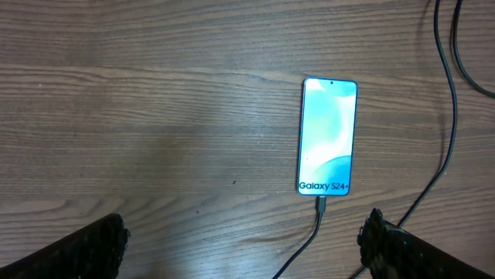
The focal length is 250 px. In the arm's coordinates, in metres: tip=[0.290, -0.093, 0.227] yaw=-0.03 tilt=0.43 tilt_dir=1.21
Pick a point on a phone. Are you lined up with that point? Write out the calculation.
Phone: pixel (329, 94)
Going straight down, the gripper lands at: (220, 157)
Offset right in the picture ≈ 0.143 m
Offset up in the picture ≈ 0.084 m
Picture right, in the arm's axes = (cos(yaw), sin(yaw)) = (cos(-0.03), sin(-0.03)) = (1.000, -0.030)
Picture up, in the arm's axes = (-sin(yaw), cos(yaw)) = (0.030, 1.000)
Move = offset right × picture right + offset up × picture up = 0.143 × (1.000, -0.030) + 0.084 × (0.030, 1.000) = (0.146, 0.080) m
Target = tip + move = (0.290, -0.093) + (0.146, 0.080) = (0.436, -0.013) m
Length of the move = √(0.146² + 0.080²) = 0.166 m
Lined up (within 0.02 m)? 0.166 ≥ 0.02, so no
